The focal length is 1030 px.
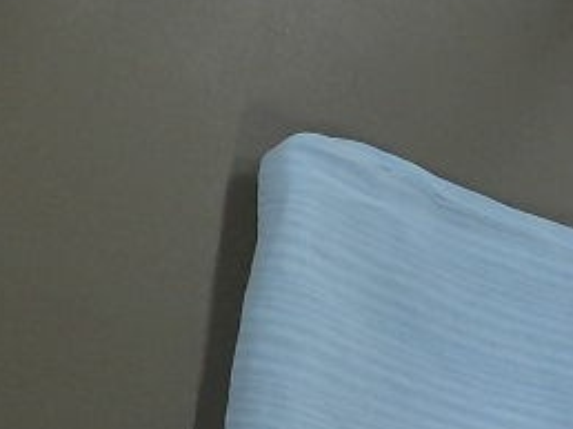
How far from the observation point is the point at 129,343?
13.47 inches

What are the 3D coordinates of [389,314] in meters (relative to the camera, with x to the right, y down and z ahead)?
(0.038, 0.037, 0.398)

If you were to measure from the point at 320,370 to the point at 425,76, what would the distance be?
0.441ft

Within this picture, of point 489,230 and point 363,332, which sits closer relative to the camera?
point 363,332

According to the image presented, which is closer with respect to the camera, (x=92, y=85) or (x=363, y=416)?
(x=92, y=85)

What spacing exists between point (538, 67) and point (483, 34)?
33mm

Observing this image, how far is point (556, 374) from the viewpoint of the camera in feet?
1.43

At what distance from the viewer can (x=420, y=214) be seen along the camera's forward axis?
41.4 cm

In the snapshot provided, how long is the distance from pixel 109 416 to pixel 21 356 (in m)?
0.04

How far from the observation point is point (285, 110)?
15.48 inches

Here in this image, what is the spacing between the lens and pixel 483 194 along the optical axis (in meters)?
0.43

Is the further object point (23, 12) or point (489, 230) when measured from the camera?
point (489, 230)

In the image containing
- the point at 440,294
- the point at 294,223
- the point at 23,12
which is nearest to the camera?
the point at 23,12

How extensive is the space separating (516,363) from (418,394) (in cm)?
5.0

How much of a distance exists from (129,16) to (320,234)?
106 mm

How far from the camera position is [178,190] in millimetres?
362

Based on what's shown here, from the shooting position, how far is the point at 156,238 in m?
0.35

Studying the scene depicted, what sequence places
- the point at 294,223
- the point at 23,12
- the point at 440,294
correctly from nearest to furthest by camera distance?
the point at 23,12 < the point at 294,223 < the point at 440,294

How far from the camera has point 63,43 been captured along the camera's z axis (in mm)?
349

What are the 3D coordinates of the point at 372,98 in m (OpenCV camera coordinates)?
(0.034, -0.046, 0.416)

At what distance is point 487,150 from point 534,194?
2.9 cm

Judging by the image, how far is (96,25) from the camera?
35.7 cm

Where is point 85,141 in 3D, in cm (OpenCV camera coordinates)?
(-6.8, -2.5, 34.6)
